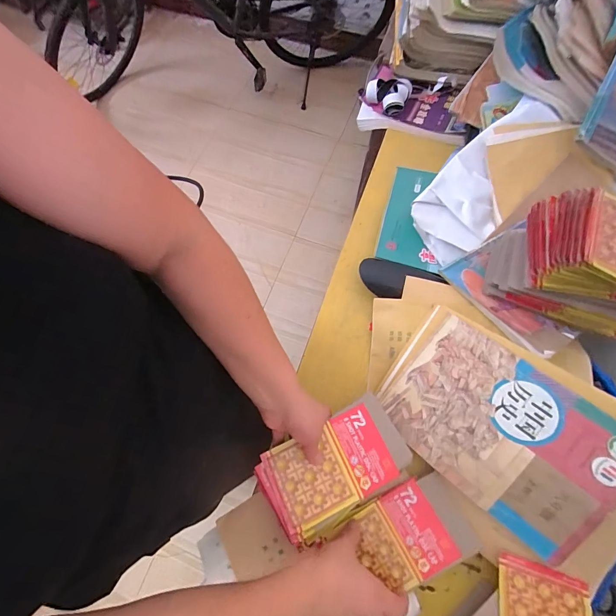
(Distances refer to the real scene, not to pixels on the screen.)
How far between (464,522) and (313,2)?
203.4cm

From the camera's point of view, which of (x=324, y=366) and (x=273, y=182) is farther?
(x=273, y=182)

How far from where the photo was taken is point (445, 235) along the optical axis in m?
0.581

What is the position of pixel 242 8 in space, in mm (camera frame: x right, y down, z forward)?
(-327, -1492, 1583)

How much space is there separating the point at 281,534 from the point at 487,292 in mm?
445

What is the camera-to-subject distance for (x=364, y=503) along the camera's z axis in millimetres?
468

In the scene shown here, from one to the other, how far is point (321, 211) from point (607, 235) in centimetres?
126.9

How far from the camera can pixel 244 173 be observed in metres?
1.585

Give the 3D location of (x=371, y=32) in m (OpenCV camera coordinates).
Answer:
(0.333, -1.470, 1.732)

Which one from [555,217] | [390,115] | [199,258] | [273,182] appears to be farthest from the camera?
[273,182]

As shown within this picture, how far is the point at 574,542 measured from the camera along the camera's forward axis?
1.349ft

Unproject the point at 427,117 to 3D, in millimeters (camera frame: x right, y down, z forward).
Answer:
(257, -414, 723)

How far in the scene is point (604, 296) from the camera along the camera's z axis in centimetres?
42.5

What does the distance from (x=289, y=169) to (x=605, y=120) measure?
4.442 ft

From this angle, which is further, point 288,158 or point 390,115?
point 288,158

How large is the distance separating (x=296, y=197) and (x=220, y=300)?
138.2 centimetres

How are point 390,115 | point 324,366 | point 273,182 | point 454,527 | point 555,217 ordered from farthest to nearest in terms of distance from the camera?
point 273,182 > point 390,115 > point 324,366 > point 454,527 > point 555,217

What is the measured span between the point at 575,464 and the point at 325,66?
2263mm

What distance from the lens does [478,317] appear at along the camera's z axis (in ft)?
1.659

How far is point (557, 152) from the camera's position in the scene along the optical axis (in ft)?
1.862

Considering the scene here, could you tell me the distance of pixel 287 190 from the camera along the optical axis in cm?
163.5

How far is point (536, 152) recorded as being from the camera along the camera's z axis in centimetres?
57.6

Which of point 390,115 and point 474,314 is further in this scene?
point 390,115
